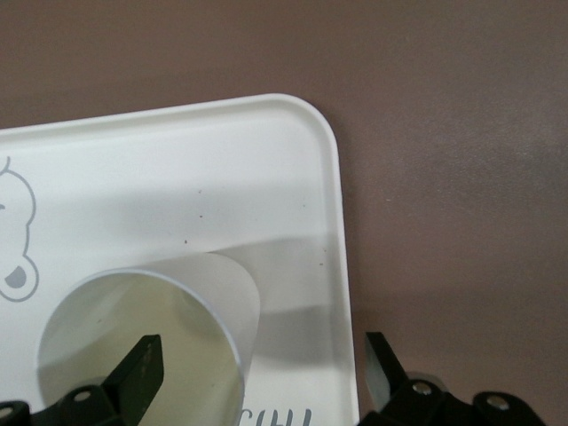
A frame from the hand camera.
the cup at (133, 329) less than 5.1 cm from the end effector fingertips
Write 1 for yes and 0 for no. 0
